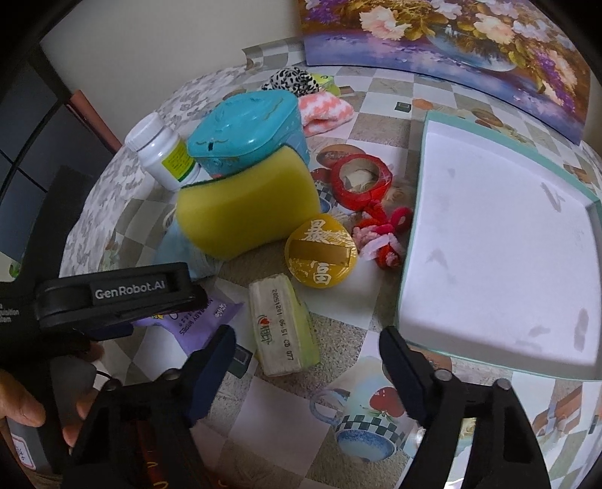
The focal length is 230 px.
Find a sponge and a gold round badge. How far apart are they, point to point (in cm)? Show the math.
Sponge: pixel (245, 211), depth: about 14.0 cm
Gold round badge: pixel (322, 252), depth: about 15.9 cm
Offset in the image plane: about 5.6 cm
Depth offset = 15.9 - 14.0 = 1.9 cm
Distance = sqrt(offset in the image plane^2 + depth offset^2) = sqrt(5.6^2 + 1.9^2) = 5.9 cm
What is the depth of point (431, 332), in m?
0.140
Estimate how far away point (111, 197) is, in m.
0.323
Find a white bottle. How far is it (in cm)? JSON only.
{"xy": [162, 154], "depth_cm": 19.9}
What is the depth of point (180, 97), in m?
0.435
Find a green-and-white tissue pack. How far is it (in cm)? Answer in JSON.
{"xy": [282, 327], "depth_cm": 10.3}
